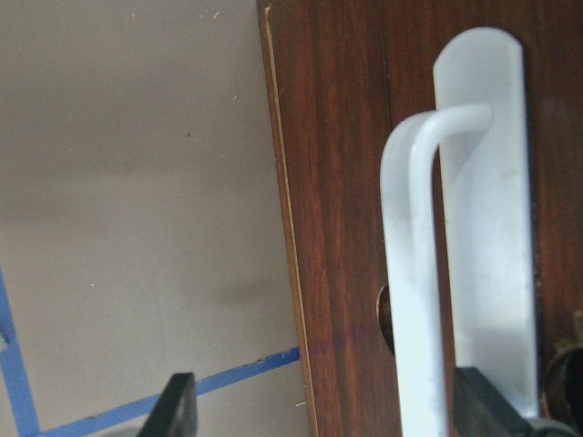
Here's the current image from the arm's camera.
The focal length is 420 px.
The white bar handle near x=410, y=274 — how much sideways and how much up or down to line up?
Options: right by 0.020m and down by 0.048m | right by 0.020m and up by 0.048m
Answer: right by 0.020m and up by 0.048m
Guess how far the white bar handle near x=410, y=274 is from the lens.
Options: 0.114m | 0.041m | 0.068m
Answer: 0.114m
